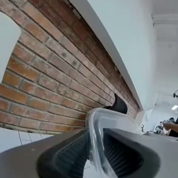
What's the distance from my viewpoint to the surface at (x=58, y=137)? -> 86 mm
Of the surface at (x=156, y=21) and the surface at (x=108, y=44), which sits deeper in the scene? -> The surface at (x=156, y=21)
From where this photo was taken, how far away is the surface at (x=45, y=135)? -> 474 mm
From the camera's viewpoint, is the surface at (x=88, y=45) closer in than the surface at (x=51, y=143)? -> No
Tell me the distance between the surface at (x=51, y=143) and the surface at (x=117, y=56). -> 700 mm
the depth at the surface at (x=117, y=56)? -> 655 mm
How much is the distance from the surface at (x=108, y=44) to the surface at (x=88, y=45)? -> 141 mm
